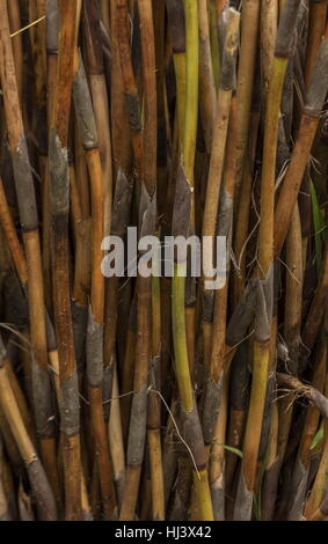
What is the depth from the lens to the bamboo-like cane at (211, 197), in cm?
56.0
